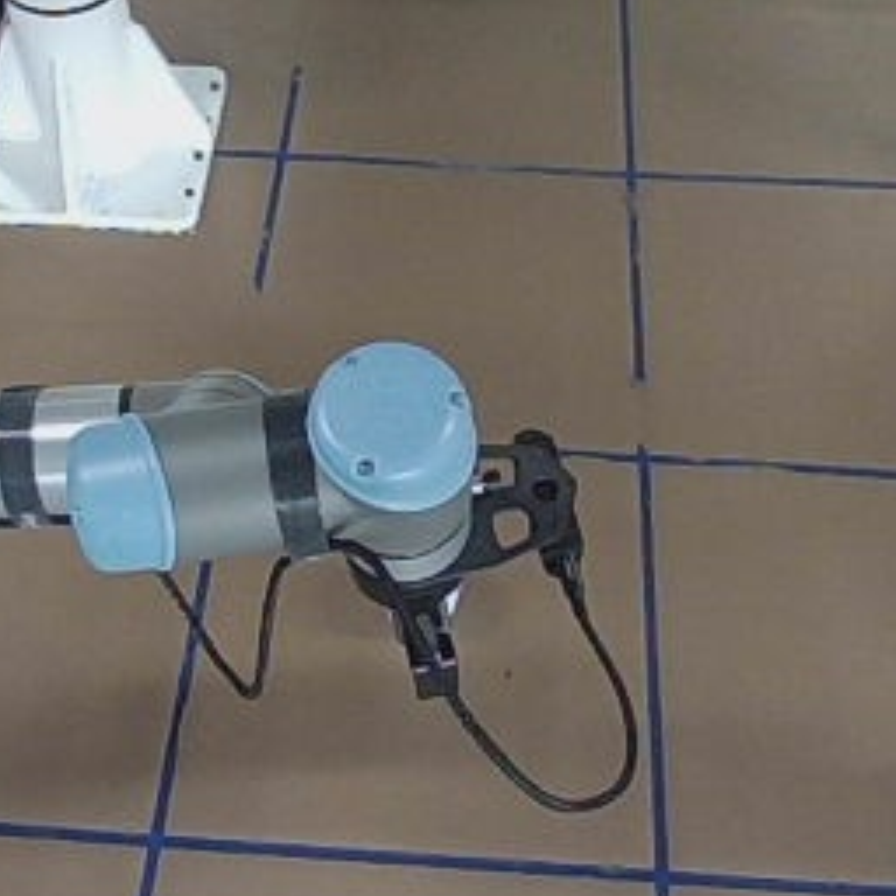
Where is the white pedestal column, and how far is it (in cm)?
(82, 120), 137.1 cm
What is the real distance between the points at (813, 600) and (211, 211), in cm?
75.9
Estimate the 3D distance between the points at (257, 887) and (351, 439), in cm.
54.8
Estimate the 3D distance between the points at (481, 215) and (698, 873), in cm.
75.1
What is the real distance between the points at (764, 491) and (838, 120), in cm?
55.5
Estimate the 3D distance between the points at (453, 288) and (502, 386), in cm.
14.1
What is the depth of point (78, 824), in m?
1.03
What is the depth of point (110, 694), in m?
1.10
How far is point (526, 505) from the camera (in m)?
0.73
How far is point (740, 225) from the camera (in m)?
1.42
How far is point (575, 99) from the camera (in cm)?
154.9
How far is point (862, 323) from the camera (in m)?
1.34
